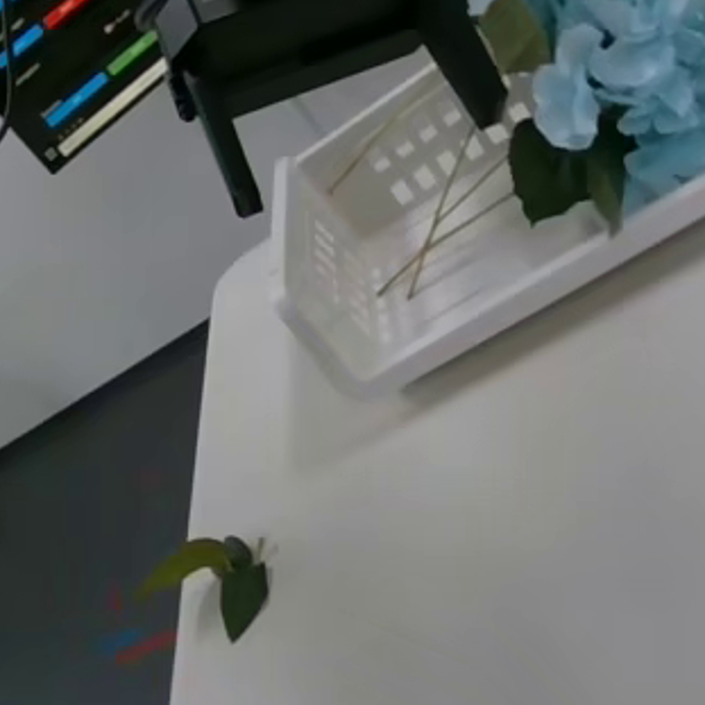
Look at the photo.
[request] Can you tell whether the drooping leaf near x=241, y=599 is broader than 10 millimetres? Yes or no?
[reply] Yes.
[request] How much is the distance from the blue flower near x=567, y=105 to the drooping leaf near x=241, y=599? Reply in plain English.
[reply] Around 381 millimetres, point to point.
[request] What depth does the camera see the drooping leaf near x=241, y=599 at? Reply in plain English.
[reply] 592 millimetres, roughly.
